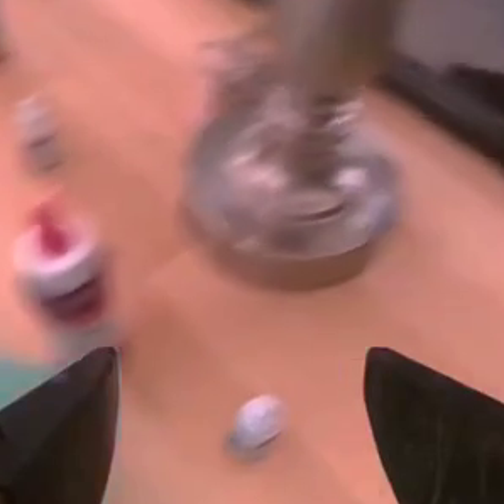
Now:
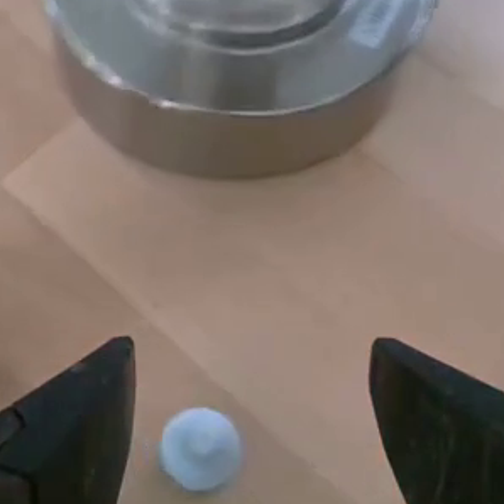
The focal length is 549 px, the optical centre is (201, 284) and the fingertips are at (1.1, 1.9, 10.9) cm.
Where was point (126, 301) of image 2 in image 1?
[210, 351]
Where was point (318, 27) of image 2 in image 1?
[333, 214]
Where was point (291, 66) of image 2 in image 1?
[317, 233]
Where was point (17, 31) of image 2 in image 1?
[155, 191]
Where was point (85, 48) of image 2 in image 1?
[202, 213]
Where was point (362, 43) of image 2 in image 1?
[357, 224]
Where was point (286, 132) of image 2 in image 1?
[312, 267]
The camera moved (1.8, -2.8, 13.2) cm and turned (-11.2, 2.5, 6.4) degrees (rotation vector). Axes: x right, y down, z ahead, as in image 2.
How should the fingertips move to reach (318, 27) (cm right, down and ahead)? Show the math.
In image 1: (333, 214)
Lens distortion: small
Without the rotation = (333, 214) rotated by (11.2, -2.5, -6.4) degrees = (299, 88)
Disparity in y = 88 − 27 = 61 px
Pixels from centre = 88 − 284 = -196 px
Depth = (focal length × move down − pixels from centre × move ahead) / disparity = (549 × (-2.8) − (-196) × 13.2) / 61 = (-1537.2 − (-2587.2)) / 61 = 1050 / 61 = 17.2 cm
Right of the camera = (x − centre x) × depth / focal length = (318 − 201) × 17.2 / 549 = 3.7 cm
Down from the camera = (y − centre y) × depth / focal length = (27 − 284) × 17.2 / 549 = -8.1 cm
From the fingertips = (right, down, depth) − fingertips = (3.7, -8.1, 17.2) − (1.1, 1.9, 10.9) = (2.6, -10.0, 6.3) cm
Would the fingertips close on that exact spot? no
